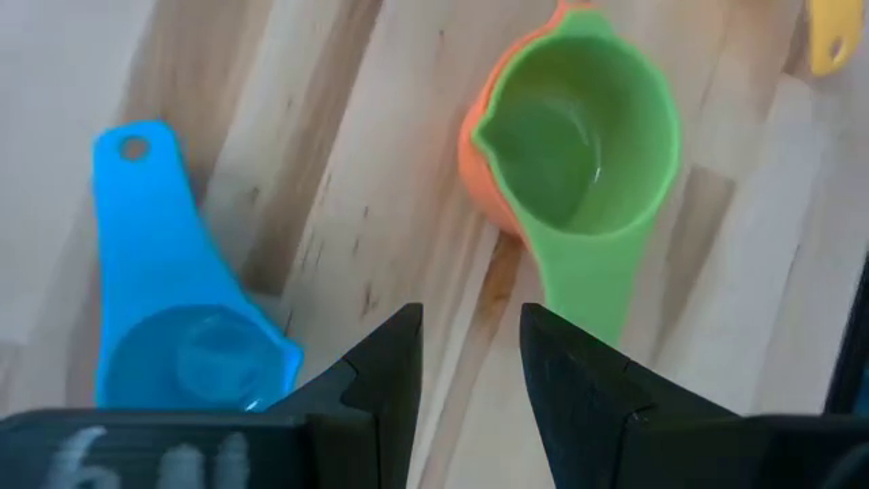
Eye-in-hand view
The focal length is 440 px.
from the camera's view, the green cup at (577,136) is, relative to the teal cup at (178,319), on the right.
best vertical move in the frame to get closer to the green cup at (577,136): up
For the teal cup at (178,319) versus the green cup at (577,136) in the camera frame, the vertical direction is down.
